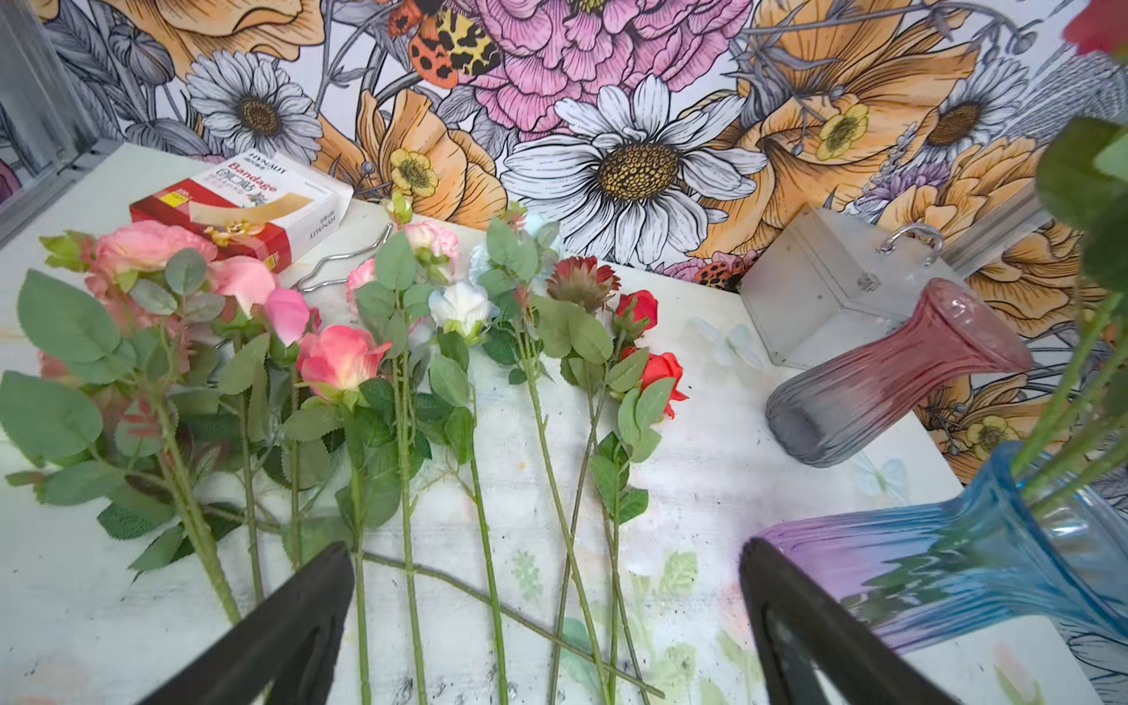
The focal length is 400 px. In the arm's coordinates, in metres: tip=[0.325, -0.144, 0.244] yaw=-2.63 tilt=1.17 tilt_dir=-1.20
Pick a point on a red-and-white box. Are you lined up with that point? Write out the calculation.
Red-and-white box: at (260, 204)
Where the gripper would land if it went straight down: (442, 642)
Offset right in the image: about -0.234 m
Offset up in the image: about 0.320 m
Image right, in the arm's axes = (cos(yaw), sin(yaw)) = (cos(-2.63), sin(-2.63)) = (-0.872, -0.490)
Image up, in the arm's axes = (-sin(yaw), cos(yaw)) = (0.490, -0.872)
Move = offset right * image right + offset up * image up = -0.234 * (-0.872, -0.490) + 0.320 * (0.490, -0.872) = (0.361, -0.164) m
New position = tip + move = (0.325, -0.144) + (0.361, -0.164) = (0.686, -0.308) m
Length of the move = sqrt(0.361^2 + (-0.164)^2) = 0.397 m
Lined up (within 0.02 m)? 0.397 >= 0.02, so no
